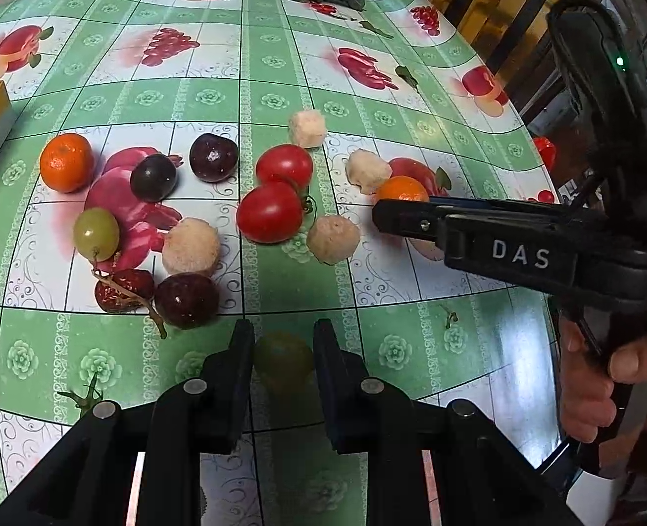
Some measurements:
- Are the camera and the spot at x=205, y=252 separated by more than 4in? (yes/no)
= yes
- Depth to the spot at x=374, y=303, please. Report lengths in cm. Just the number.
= 17.3
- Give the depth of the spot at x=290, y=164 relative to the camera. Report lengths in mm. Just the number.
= 162
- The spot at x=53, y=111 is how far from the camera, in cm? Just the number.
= 14.9
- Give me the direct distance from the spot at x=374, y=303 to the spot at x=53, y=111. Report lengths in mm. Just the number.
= 284
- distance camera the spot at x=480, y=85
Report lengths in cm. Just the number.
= 34.2
